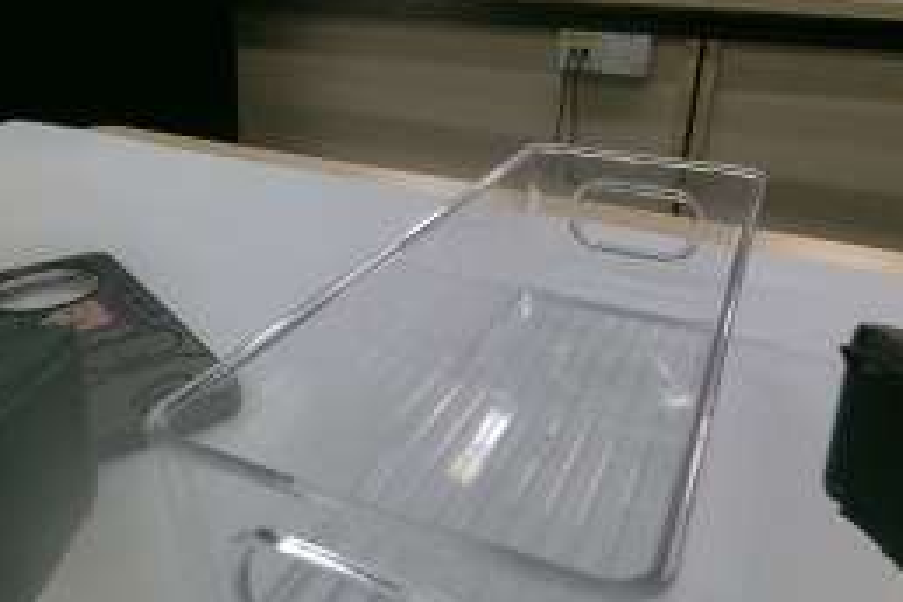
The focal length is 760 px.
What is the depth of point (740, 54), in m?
1.342
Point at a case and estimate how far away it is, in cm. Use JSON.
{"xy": [435, 488], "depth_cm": 24.1}
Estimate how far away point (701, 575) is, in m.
0.207
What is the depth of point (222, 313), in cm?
35.2
